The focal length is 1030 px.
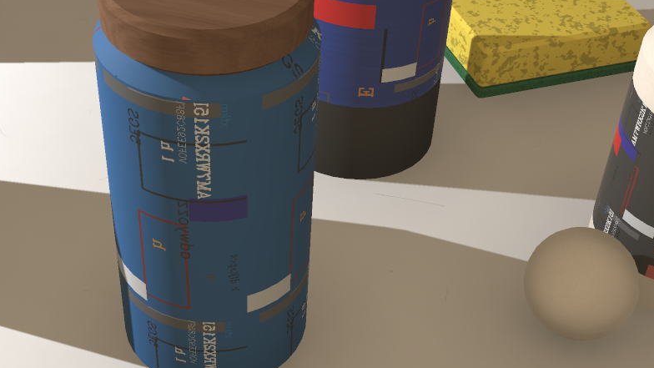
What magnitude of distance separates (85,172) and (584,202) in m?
0.223

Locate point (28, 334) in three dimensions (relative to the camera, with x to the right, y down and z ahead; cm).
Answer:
(-11.2, 5.6, 38.7)

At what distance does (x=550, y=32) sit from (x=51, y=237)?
0.261 metres

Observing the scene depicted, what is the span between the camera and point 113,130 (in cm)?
30.7

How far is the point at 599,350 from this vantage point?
0.394 meters

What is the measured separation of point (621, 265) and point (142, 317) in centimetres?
17.2

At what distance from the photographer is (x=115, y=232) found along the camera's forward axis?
0.346 metres

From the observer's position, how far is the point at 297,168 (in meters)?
0.319

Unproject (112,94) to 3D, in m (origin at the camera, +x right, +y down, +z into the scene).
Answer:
(-0.062, -0.026, 0.297)

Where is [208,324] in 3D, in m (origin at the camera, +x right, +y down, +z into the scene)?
(-0.040, 0.047, 0.343)

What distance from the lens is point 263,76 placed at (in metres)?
0.288

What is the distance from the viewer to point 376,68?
0.426 metres

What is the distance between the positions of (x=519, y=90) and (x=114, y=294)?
0.234m

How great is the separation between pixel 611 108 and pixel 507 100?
5.2cm

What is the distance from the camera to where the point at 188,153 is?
0.296 metres

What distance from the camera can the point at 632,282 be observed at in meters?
0.376

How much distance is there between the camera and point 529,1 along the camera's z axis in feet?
1.759
